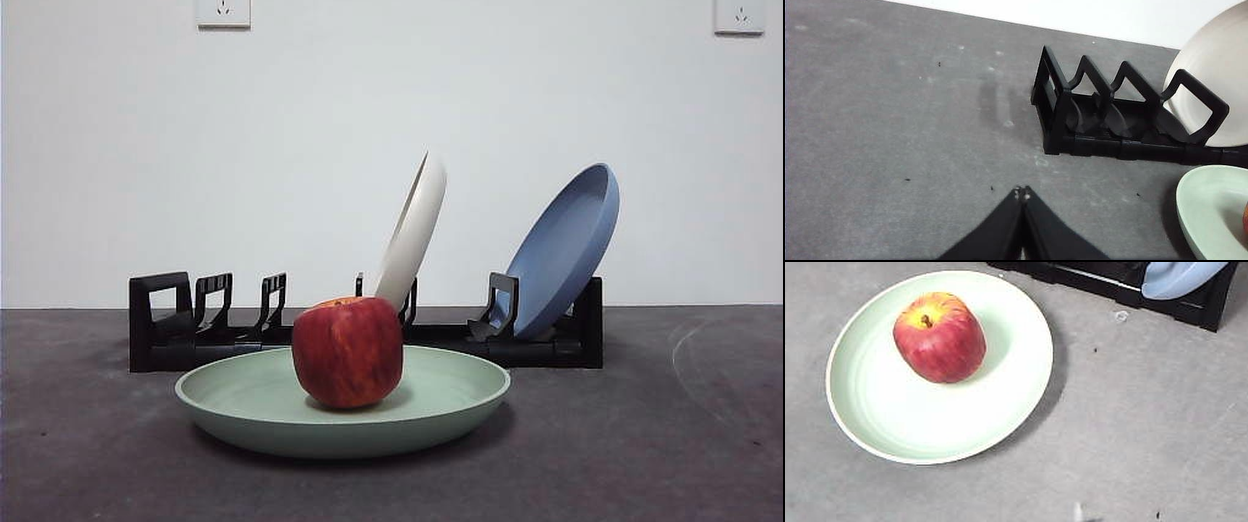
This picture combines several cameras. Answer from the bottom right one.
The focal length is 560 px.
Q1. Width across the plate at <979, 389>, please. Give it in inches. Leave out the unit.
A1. 7.9

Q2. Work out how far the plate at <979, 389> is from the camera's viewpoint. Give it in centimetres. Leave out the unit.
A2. 50.3

